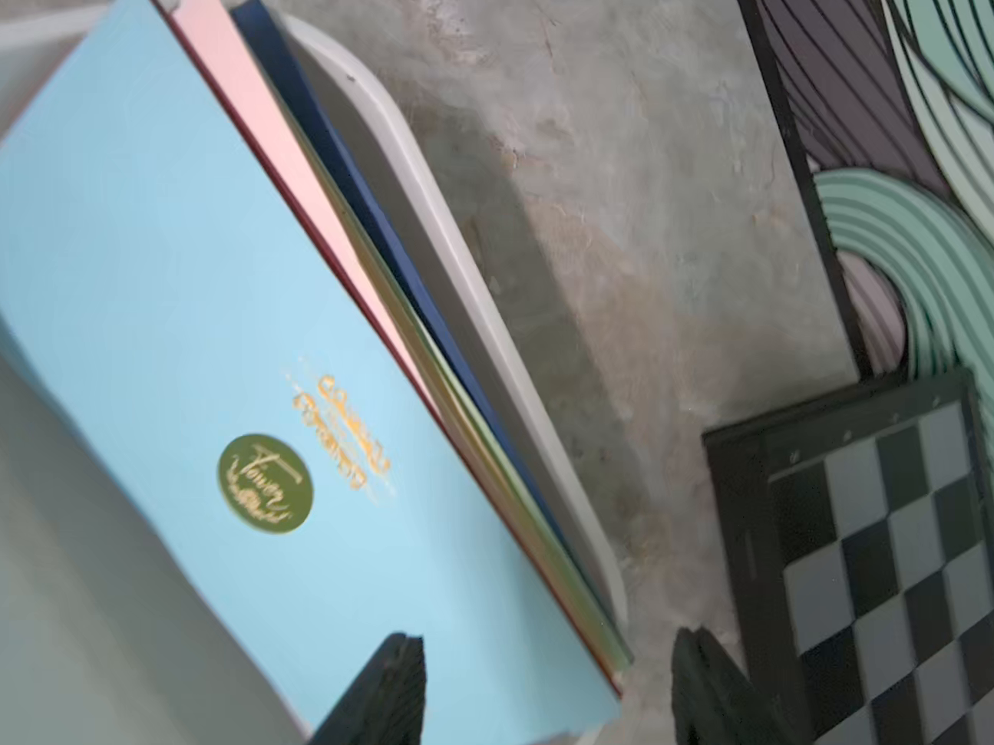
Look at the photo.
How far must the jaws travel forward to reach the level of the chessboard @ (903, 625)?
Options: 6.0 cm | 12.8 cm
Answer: 12.8 cm
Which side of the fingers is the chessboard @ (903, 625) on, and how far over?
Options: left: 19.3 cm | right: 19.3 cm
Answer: right: 19.3 cm
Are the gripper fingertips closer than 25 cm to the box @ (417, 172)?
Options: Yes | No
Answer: Yes
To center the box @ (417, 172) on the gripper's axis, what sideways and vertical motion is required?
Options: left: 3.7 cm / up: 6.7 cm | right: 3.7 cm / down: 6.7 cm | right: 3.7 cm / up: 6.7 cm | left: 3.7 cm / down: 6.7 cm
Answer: left: 3.7 cm / up: 6.7 cm
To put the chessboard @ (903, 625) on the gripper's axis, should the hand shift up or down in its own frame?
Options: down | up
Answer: down
